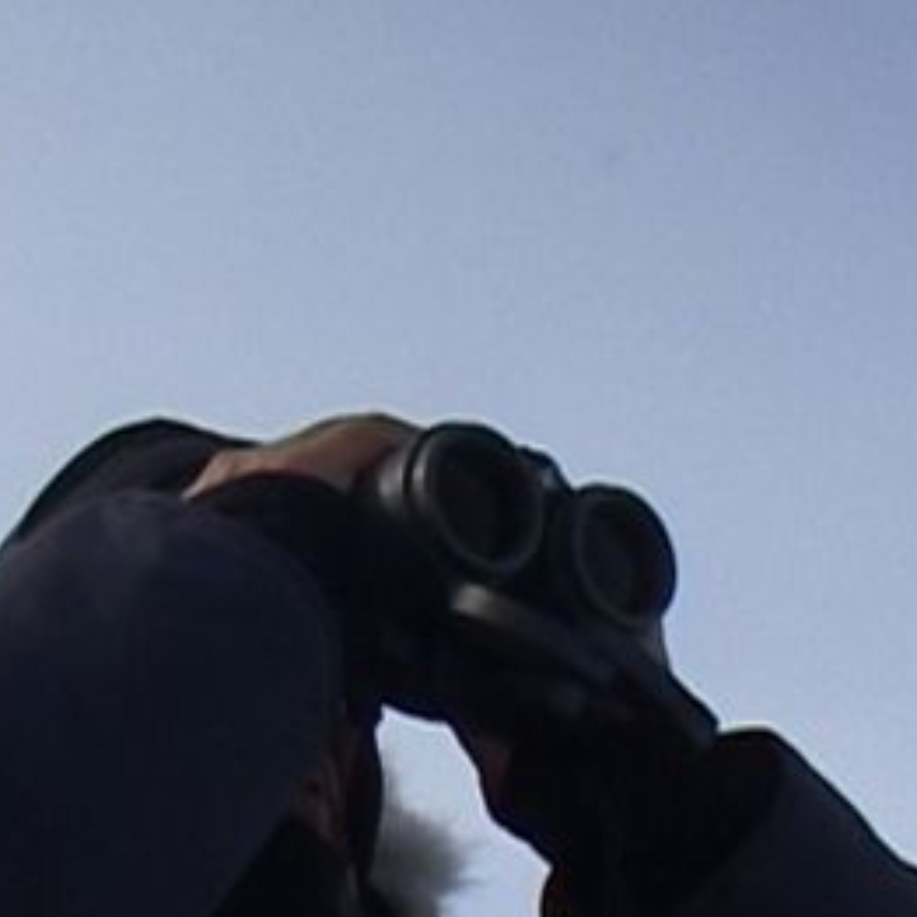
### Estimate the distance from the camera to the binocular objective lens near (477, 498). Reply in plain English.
The estimated depth of the binocular objective lens near (477, 498) from the camera is 5.0 ft.

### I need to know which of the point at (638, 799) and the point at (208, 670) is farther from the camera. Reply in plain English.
As for the point at (638, 799) and the point at (208, 670), the farther away is the point at (638, 799).

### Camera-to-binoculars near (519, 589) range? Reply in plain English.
The binoculars near (519, 589) are at a depth of 5.0 ft.

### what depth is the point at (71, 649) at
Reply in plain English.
The estimated depth of the point at (71, 649) from the camera is 4.5 ft.

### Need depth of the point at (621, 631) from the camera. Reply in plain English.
Looking through the camera, the point at (621, 631) is about 5.1 ft away.

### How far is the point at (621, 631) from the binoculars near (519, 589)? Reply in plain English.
The real-world distance between the point at (621, 631) and the binoculars near (519, 589) is approximately 0.2 ft.

